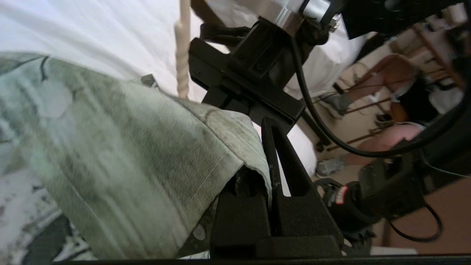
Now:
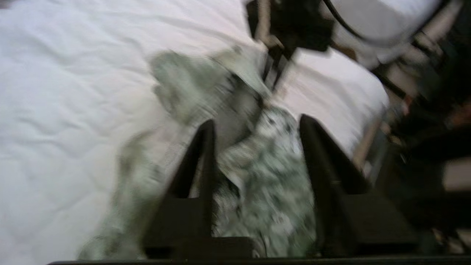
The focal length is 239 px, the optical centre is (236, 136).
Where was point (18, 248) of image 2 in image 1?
out of view
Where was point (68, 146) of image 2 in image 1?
out of view
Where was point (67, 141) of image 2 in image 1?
out of view
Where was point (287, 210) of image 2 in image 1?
out of view
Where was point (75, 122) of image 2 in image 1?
out of view
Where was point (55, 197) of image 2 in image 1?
out of view
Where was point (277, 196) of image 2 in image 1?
out of view
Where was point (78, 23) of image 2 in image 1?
out of view
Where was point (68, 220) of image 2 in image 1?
out of view
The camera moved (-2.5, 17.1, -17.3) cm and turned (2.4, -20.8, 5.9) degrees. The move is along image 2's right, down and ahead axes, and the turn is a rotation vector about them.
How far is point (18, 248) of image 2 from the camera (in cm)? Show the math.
In image 1: out of view, so can't triangulate
Depth ~ 37.6 cm
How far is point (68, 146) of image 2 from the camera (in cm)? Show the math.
In image 1: out of view, so can't triangulate
Depth ~ 44.4 cm
